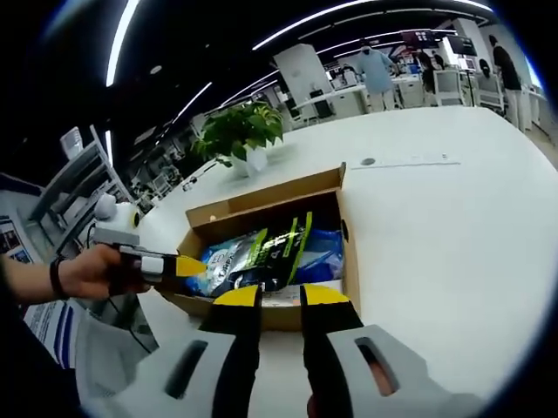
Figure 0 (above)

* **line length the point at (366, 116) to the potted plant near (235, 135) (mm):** 648
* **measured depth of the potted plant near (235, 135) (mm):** 593
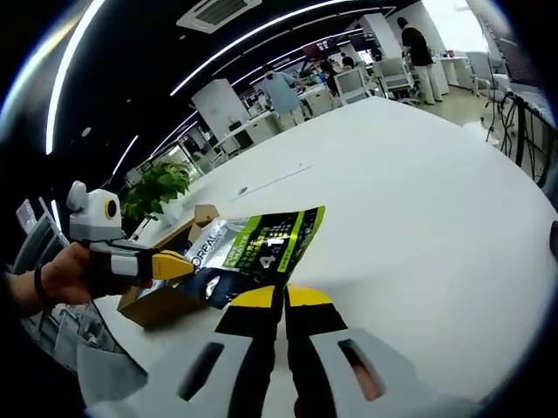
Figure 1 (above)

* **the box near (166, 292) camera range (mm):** 245
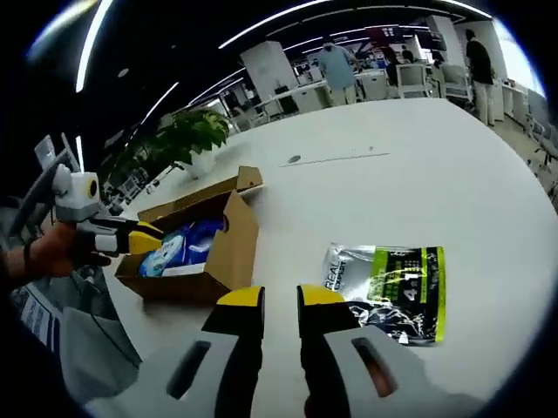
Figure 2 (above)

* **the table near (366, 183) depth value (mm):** 309
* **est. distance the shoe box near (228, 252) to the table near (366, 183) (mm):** 260
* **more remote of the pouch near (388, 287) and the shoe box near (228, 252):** shoe box
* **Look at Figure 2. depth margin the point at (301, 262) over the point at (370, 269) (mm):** 53
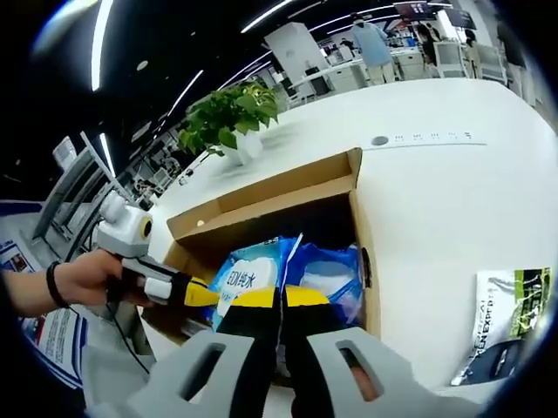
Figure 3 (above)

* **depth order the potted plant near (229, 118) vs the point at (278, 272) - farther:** potted plant near (229, 118)
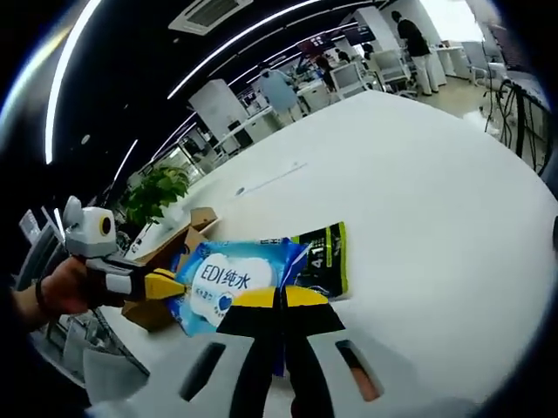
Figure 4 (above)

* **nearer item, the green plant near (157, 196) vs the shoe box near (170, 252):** shoe box
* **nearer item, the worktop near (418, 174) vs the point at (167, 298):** point at (167, 298)
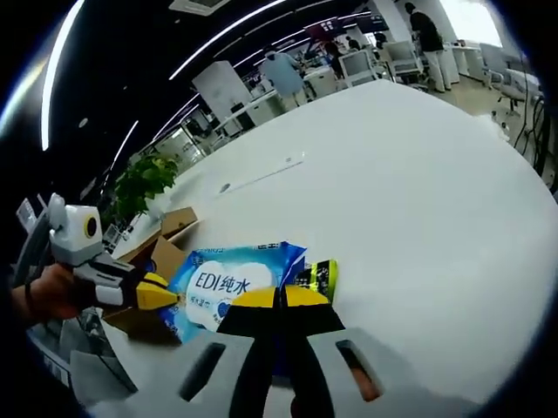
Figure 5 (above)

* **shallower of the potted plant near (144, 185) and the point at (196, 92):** potted plant near (144, 185)
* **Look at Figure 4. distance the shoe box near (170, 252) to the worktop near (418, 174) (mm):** 549
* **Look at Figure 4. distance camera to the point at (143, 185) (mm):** 637
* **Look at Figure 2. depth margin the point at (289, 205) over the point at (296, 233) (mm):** 63
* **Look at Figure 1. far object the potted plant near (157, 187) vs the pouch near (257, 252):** potted plant
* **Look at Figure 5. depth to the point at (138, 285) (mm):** 139
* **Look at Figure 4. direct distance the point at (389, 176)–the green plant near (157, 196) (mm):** 841
